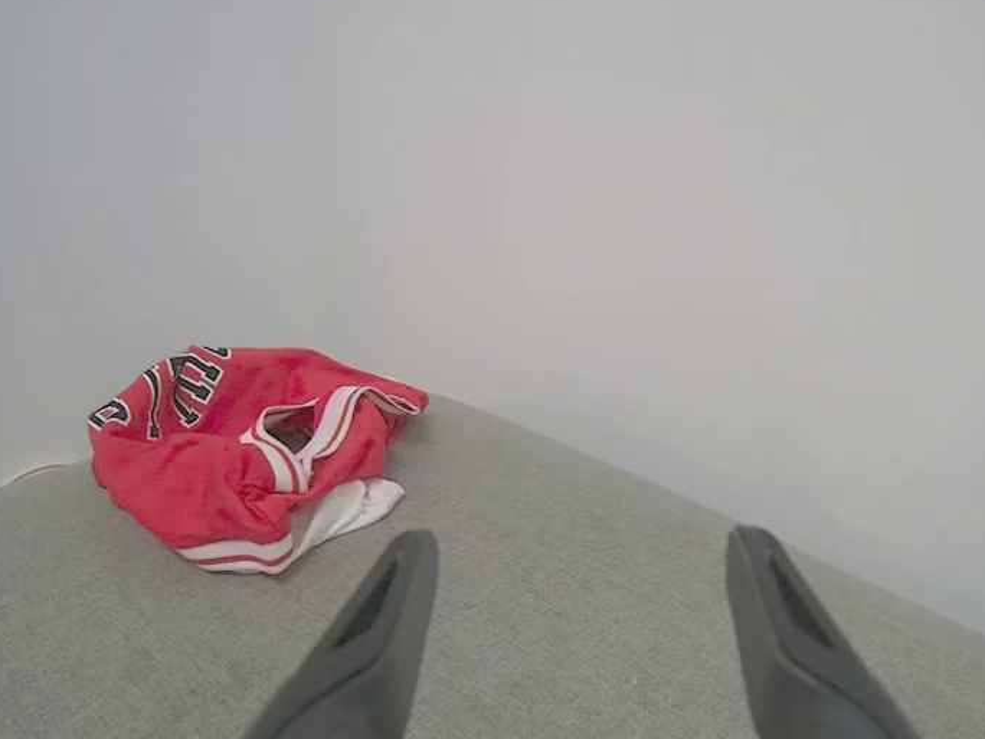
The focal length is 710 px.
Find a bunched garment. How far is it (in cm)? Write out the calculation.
Position in the image: (242, 451)
Opposite edges: (91, 456), (384, 464)
Size in pixels = sqrt((384 - 91)**2 + (464 - 456)**2) = 293 px
Real size ~ 16.7 cm
Depth = focal length * real size / size in pixels = 710 * 16.7 / 293 = 40.5 cm
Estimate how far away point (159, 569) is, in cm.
38.2
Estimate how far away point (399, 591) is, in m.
0.10
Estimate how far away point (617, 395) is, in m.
0.68
